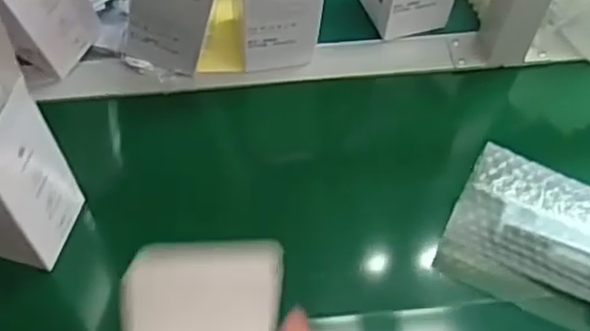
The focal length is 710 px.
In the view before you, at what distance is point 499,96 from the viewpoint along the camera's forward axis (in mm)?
774

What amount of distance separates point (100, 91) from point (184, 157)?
0.505 feet

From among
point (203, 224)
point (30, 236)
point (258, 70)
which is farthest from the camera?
point (203, 224)

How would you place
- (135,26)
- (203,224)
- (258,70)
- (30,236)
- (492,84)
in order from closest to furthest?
(30,236), (135,26), (258,70), (492,84), (203,224)

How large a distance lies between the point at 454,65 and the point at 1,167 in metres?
0.447

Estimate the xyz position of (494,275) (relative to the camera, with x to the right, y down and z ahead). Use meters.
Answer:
(0.168, 0.092, 0.617)

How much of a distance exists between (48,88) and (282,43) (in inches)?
9.03

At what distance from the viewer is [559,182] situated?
22.49 inches

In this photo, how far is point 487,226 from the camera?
572mm

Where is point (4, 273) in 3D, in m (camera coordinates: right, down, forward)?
(-0.301, 0.111, 0.732)

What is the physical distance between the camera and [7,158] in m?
0.468

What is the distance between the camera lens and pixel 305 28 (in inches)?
26.00

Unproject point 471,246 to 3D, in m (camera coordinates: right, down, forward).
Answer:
(0.143, 0.065, 0.591)

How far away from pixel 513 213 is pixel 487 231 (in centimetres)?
2.6

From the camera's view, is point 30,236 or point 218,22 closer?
point 30,236

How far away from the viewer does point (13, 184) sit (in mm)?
486

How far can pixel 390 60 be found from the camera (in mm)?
712

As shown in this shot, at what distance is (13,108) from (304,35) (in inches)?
11.73

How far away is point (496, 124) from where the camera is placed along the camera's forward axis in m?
0.820

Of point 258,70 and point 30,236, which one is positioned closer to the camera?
point 30,236

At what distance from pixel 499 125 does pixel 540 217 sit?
288 mm

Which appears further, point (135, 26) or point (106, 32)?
point (106, 32)

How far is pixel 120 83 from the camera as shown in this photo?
682mm
